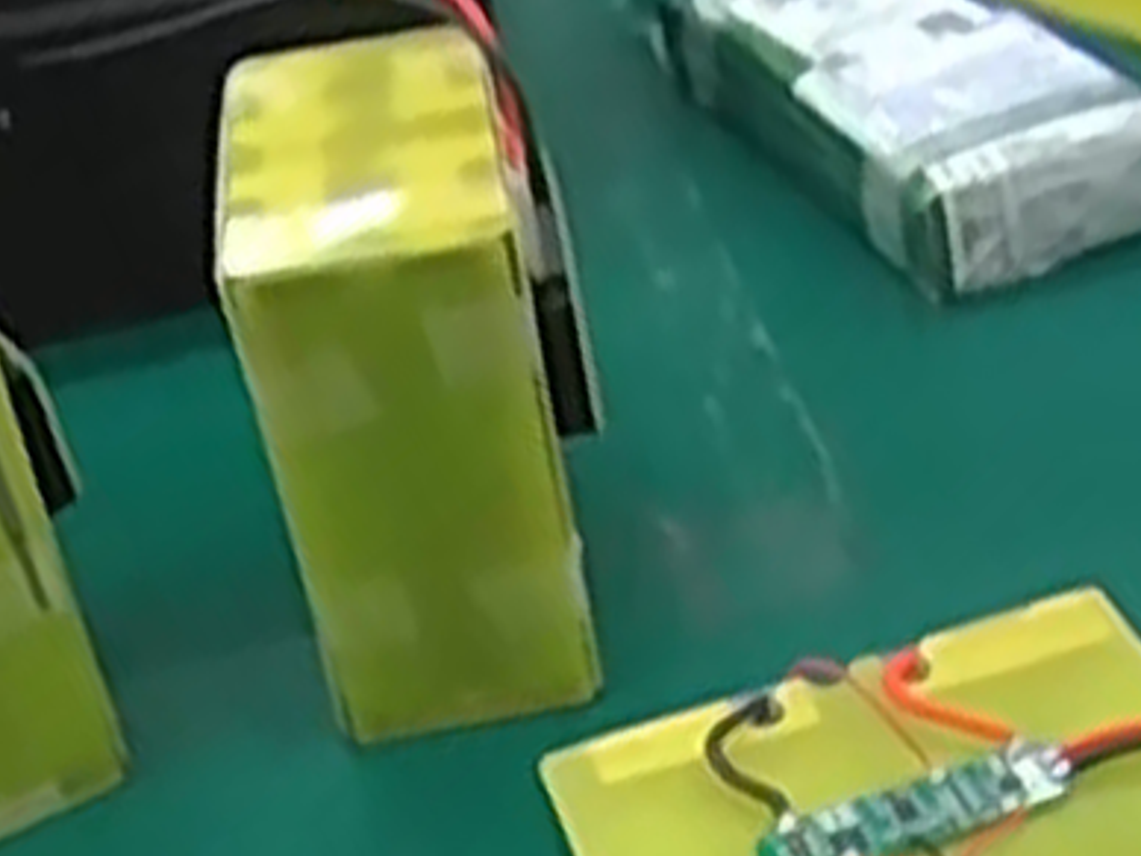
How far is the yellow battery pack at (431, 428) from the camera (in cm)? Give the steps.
Edge pixels: (331, 42), (454, 729)
Real span ≈ 19.4 cm
Apparent span = √((454 − 331)² + (729 − 42)²) = 698 px
Focal length ≈ 2320 px
Depth = focal length × real span / apparent span = 2320 × 19.4 / 698 = 64.5 cm
